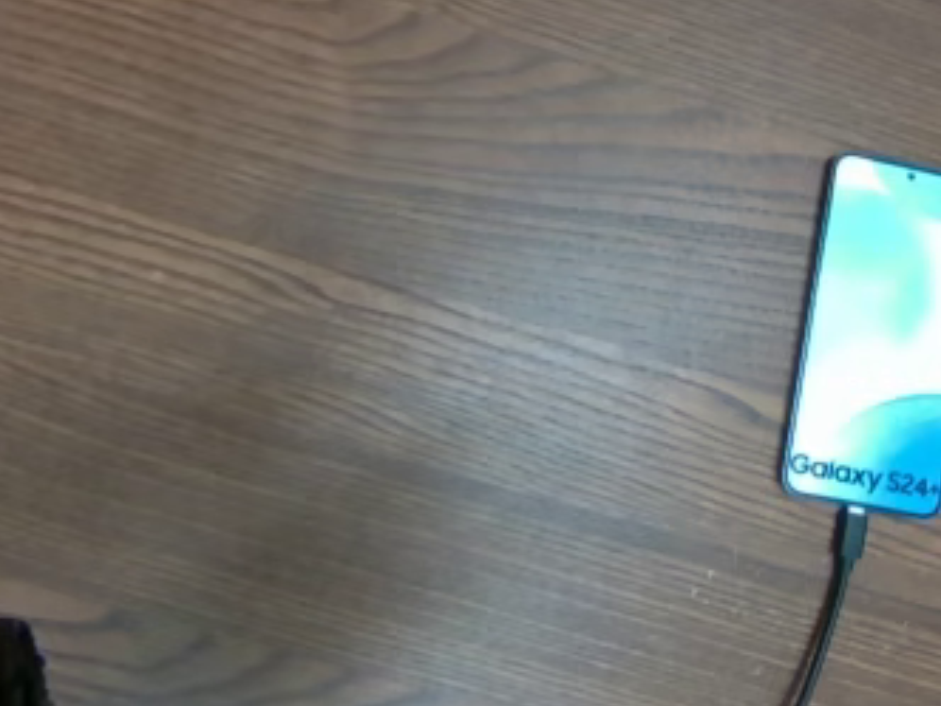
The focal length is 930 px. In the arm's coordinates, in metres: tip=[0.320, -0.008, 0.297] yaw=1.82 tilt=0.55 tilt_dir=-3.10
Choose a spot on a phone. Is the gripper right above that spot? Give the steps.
Phone: pixel (868, 438)
Going straight down, the gripper lands at: (397, 479)
Gap right in the picture ~ 0.209 m
Gap up in the picture ~ 0.019 m
Picture right, in the arm's axes = (cos(yaw), sin(yaw)) = (cos(1.82), sin(1.82)) = (-0.247, 0.969)
Picture up, in the arm's axes = (-sin(yaw), cos(yaw)) = (-0.969, -0.247)
Move = gap right * picture right + gap up * picture up = 0.209 * (-0.247, 0.969) + 0.019 * (-0.969, -0.247) = (-0.070, 0.198) m
Goal = tip + move = (0.320, -0.008) + (-0.070, 0.198) = (0.250, 0.190) m
Distance to move = sqrt((-0.070)**2 + 0.198**2) = 0.210 m
Lined up (within 0.02 m)? 0.210 >= 0.02, so no
